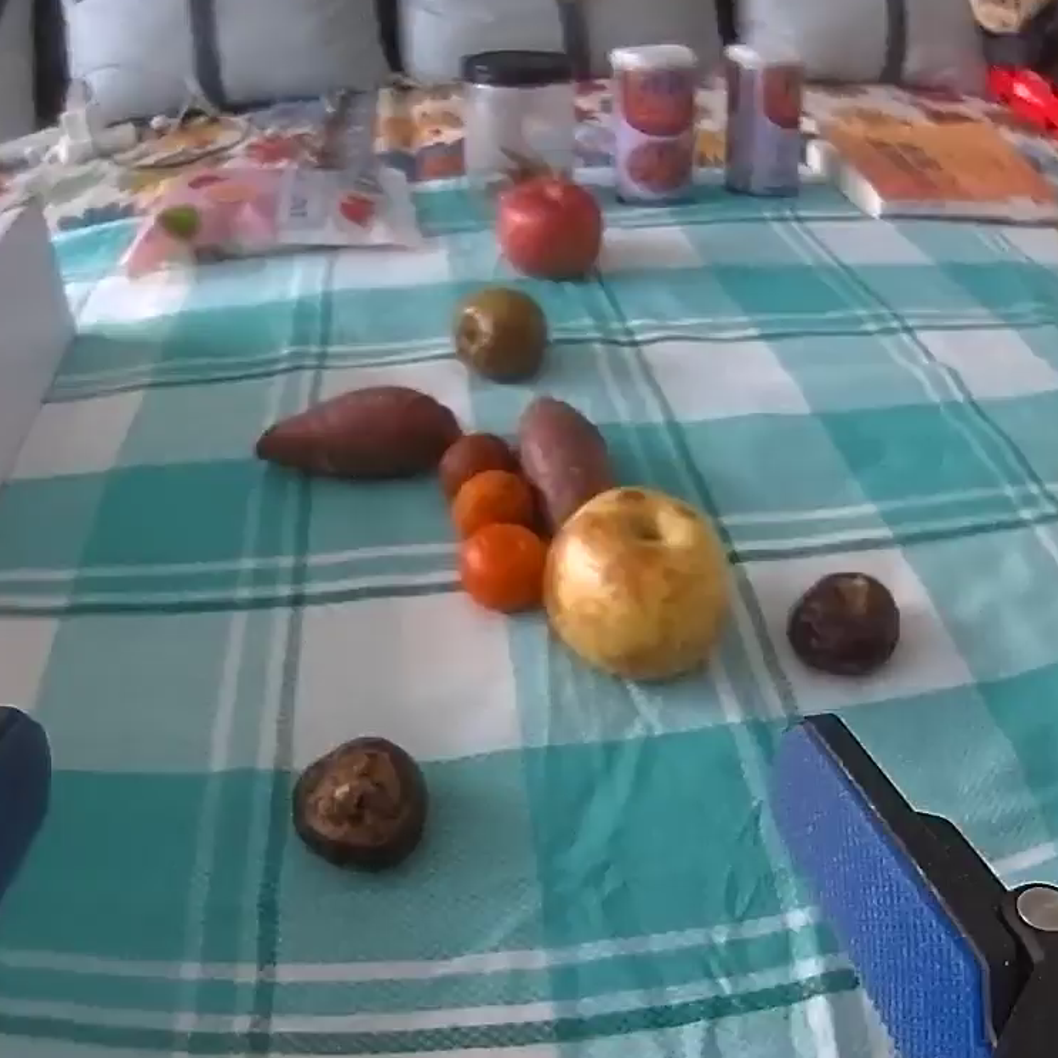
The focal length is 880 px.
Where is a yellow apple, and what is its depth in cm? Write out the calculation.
Pixel: (632, 581)
Opposite edges: (549, 550), (724, 616)
Size in pixels = √((724 − 549)² + (616 − 550)²) = 187 px
Actual size ≈ 6.0 cm
Depth = focal length × actual size / size in pixels = 880 × 6.0 / 187 = 28.2 cm
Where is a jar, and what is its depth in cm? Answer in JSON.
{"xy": [514, 93], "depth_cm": 56.9}
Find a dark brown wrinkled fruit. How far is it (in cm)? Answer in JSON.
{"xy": [356, 806], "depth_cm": 22.8}
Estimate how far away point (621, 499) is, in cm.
28.4
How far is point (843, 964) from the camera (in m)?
0.189
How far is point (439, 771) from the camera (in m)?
0.262
